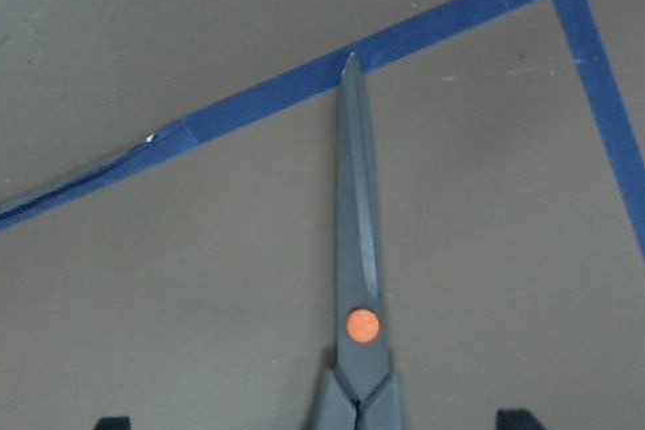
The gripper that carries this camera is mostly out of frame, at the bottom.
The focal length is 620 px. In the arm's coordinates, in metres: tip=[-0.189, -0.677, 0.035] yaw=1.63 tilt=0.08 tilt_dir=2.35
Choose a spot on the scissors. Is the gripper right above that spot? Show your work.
Scissors: pixel (357, 321)
Spot straight below the gripper: (296, 382)
Error right in the image ≈ 0.018 m
Error up in the image ≈ 0.021 m
Image right, in the arm's axes = (cos(yaw), sin(yaw)) = (cos(1.63), sin(1.63)) = (-0.059, 0.998)
Image up, in the arm's axes = (-sin(yaw), cos(yaw)) = (-0.998, -0.059)
Move = error right · image right + error up · image up = 0.018 · (-0.059, 0.998) + 0.021 · (-0.998, -0.059) = (-0.022, 0.017) m
New position = tip + move = (-0.189, -0.677) + (-0.022, 0.017) = (-0.211, -0.660) m
Length of the move = √((-0.022)² + 0.017²) = 0.028 m
Lined up (within 0.02 m)? 0.028 ≥ 0.02, so no
